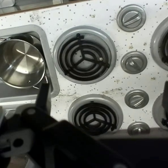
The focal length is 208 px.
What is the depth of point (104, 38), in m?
0.399
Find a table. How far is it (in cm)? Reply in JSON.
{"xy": [67, 17], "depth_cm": 39.7}
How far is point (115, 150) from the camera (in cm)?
8.6
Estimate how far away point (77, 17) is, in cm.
39.5
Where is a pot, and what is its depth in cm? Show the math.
Pixel: (18, 64)
Edges: (18, 39), (18, 87)
Size in pixels = 87 − 39 = 48 px
True size ≈ 11.7 cm
Depth = focal length × true size / size in pixels = 208 × 11.7 / 48 = 50.7 cm
